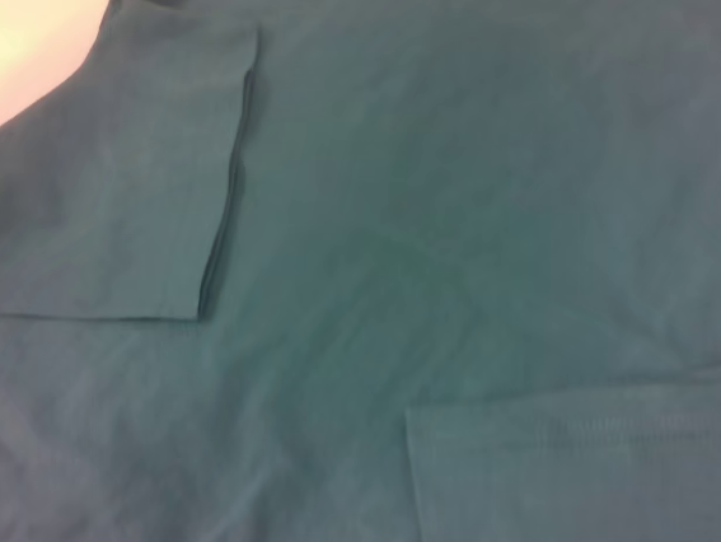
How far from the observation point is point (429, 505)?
28.7 cm

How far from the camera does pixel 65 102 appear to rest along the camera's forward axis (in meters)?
0.435

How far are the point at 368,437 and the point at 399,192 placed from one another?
121 millimetres

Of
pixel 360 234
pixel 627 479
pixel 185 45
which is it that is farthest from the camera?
pixel 185 45

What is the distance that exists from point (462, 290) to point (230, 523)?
0.134 meters

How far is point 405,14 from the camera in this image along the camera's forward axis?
42.9 centimetres

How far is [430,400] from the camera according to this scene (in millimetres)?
309

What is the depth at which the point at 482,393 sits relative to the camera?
30.7 centimetres

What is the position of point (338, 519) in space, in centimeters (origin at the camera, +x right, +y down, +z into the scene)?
(-0.8, 9.4, 29.1)

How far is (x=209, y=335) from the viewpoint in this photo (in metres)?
0.345

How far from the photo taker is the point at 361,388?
31.7 centimetres

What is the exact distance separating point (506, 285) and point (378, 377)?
68 mm

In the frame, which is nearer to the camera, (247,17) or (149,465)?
(149,465)

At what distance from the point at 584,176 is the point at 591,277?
54 mm

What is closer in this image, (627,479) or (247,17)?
(627,479)

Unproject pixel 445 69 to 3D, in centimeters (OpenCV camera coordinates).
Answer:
(4.4, -10.5, 40.3)

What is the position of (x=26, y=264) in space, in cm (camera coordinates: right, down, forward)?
(-16.2, -0.3, 38.0)

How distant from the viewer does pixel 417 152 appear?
37.7 centimetres

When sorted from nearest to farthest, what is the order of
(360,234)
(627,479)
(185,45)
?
(627,479) < (360,234) < (185,45)

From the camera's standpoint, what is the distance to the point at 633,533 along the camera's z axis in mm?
272

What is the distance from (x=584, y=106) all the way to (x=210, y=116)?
192 mm

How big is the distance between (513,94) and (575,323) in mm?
131

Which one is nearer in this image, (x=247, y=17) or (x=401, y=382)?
(x=401, y=382)
